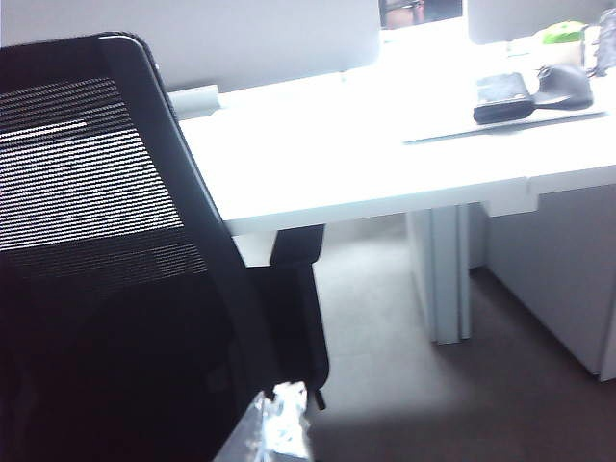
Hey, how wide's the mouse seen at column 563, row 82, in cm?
around 7.0 cm
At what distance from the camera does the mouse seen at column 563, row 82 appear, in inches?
around 24.6 in
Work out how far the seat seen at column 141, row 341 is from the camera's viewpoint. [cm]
around 59.9 cm
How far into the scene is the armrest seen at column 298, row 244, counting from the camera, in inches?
around 27.9 in
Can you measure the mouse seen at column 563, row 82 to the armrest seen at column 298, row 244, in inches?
around 17.9 in
